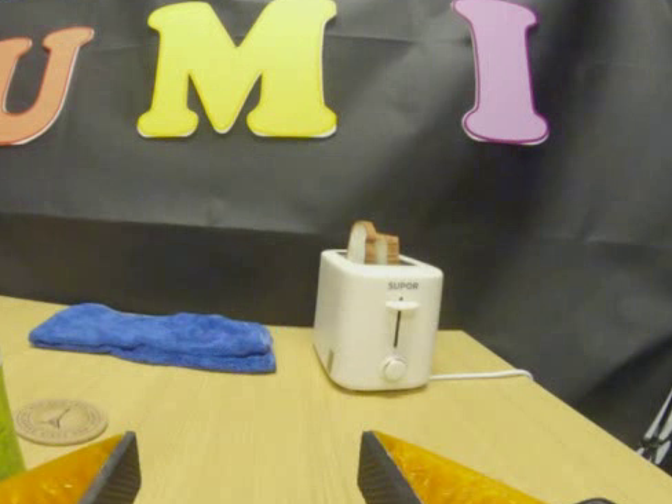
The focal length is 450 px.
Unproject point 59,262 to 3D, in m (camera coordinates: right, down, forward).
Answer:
(-0.518, 0.025, 0.716)

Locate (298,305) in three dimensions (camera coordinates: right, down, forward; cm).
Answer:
(-6.0, 9.8, 71.4)

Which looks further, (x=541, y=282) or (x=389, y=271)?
(x=541, y=282)

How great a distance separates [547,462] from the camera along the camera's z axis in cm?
32.5

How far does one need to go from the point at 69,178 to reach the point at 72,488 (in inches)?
31.28

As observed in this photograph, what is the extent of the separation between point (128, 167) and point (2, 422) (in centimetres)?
66.2

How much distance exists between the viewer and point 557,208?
2.168 ft

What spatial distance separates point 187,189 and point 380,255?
0.37 meters

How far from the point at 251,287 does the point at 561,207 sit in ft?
1.76

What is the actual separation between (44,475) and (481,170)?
692mm

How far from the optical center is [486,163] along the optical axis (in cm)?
66.4

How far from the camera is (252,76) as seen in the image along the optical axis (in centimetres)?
70.4

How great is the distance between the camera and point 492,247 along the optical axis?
67.9cm

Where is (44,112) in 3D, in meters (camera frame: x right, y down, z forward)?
(-0.591, -0.335, 0.725)

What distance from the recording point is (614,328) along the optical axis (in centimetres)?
66.5

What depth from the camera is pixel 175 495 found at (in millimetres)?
262

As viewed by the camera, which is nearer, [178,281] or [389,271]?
[389,271]

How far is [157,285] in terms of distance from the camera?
0.72 metres

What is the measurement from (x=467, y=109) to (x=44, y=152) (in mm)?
796

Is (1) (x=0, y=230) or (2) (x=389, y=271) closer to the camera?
(2) (x=389, y=271)

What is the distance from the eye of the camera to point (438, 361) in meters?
0.58
